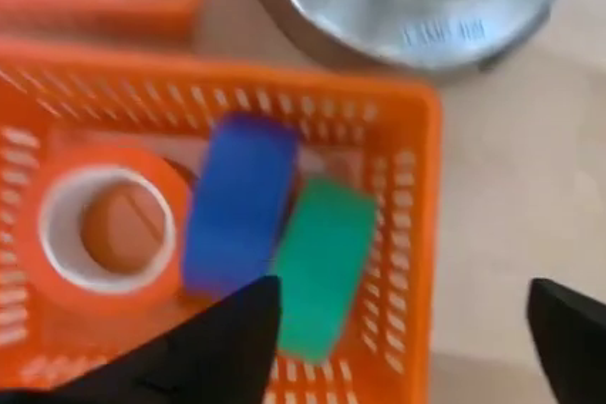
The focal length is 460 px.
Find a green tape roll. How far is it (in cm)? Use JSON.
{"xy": [326, 263], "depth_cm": 13.3}
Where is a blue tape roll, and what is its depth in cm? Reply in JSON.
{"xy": [239, 199], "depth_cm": 13.0}
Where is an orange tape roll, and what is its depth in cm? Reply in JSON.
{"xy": [105, 229], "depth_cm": 18.1}
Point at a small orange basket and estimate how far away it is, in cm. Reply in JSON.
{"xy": [403, 209], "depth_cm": 16.0}
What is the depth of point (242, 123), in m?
0.135
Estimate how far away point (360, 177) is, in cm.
19.7
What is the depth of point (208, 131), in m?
0.178
